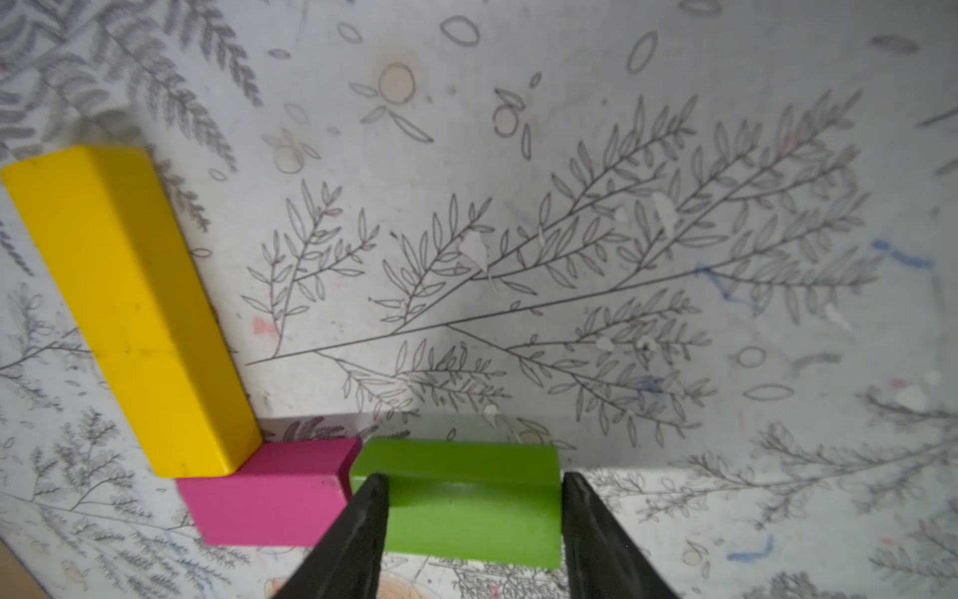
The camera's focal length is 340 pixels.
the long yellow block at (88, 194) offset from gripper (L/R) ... Left 4 inches
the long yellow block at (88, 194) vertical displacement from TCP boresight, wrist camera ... Up 3 inches
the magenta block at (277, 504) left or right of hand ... Left
